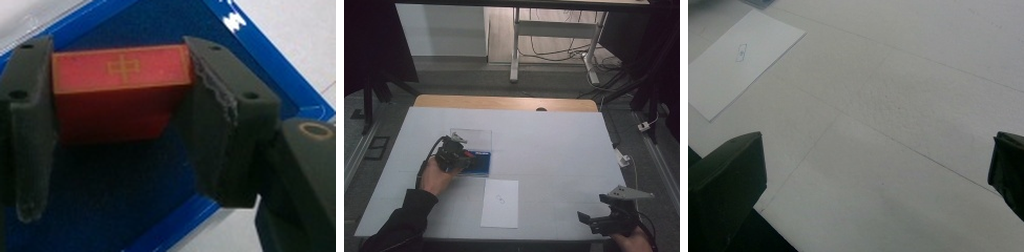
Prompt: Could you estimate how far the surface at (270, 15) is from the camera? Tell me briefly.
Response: Depth: 170 millimetres.

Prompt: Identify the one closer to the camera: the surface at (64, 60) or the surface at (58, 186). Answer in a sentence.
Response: That would be the surface at (64, 60).

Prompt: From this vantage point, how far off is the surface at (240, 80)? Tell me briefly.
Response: Roughly 90 millimetres from the viewpoint.

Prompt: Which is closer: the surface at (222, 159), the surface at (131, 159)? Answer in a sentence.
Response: Pretty sure it's the surface at (222, 159).

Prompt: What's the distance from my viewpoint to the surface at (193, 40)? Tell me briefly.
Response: 108 millimetres.

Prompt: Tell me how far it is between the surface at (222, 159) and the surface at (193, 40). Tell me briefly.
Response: Just about 36 millimetres.

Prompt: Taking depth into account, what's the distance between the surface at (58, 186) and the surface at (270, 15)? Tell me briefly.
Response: Just about 112 millimetres.

